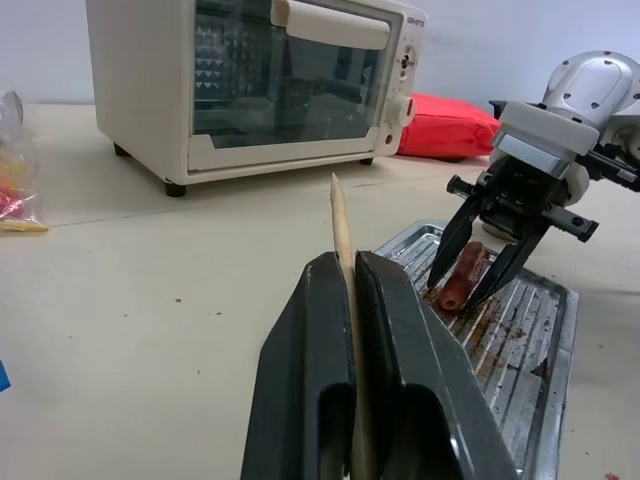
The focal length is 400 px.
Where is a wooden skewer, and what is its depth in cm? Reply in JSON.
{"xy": [363, 462], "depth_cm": 6.5}
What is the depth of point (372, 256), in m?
0.09
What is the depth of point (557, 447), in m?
0.18
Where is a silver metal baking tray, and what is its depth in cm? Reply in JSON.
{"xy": [516, 337], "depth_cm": 24.7}
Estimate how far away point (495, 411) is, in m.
0.19
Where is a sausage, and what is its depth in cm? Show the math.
Location: (463, 280)
Edges: (453, 271), (476, 283)
Apparent span = √((476 − 453)² + (283 − 271)²) = 26 px
Actual span ≈ 1.7 cm
Distance from the camera = focal length × actual span ÷ apparent span = 400 × 1.7 ÷ 26 = 26.2 cm
